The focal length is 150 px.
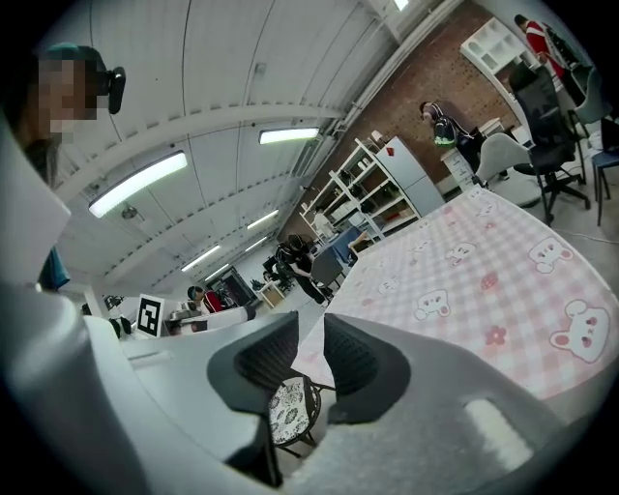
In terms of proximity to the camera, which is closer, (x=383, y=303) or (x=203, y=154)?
(x=383, y=303)

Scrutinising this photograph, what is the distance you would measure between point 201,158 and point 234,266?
14.143 feet

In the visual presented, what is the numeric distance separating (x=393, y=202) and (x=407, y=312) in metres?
2.836

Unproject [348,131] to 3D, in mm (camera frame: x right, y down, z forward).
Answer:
(871, -2552, 2799)

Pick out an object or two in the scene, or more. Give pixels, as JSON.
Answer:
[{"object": "cloth", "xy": [465, 281]}]

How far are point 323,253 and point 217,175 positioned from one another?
2.159 metres

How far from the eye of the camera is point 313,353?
385 millimetres

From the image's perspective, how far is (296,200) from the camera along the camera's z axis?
201.60 inches

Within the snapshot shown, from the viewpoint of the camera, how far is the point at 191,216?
238.9 centimetres

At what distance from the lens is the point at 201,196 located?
2212mm

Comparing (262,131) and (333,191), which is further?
(333,191)

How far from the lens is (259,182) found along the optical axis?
10.352 feet

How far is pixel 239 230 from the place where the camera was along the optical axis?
4572 mm

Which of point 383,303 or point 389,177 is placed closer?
point 383,303

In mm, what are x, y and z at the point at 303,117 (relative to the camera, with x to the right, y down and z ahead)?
(-126, -2231, 2127)

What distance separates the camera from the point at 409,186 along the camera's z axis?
218.8 centimetres

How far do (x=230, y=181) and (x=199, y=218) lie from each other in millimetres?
1051

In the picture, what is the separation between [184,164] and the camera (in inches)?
45.56
